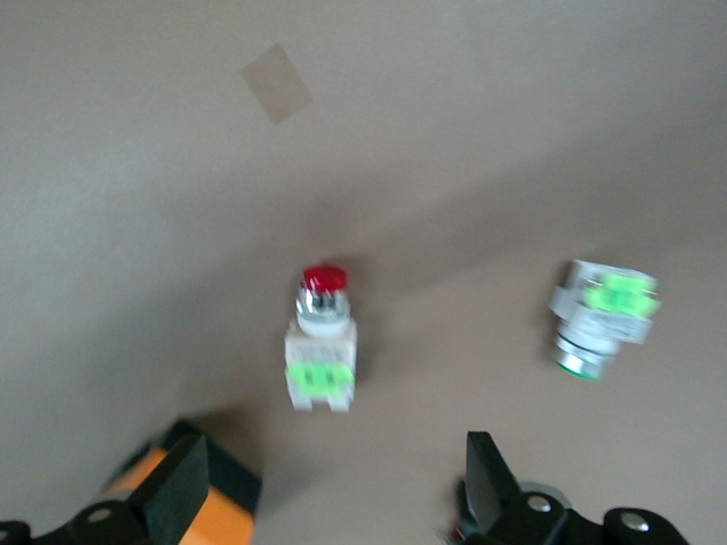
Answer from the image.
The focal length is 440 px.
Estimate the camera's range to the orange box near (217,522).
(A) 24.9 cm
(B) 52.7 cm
A
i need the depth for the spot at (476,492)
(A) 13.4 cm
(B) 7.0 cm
A
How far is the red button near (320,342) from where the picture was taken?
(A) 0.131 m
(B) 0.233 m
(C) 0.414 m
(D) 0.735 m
B
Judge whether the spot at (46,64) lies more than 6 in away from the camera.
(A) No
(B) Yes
B
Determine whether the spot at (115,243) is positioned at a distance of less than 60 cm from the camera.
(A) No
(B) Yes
B
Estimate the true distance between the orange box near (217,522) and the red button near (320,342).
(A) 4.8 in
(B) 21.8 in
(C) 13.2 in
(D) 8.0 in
A
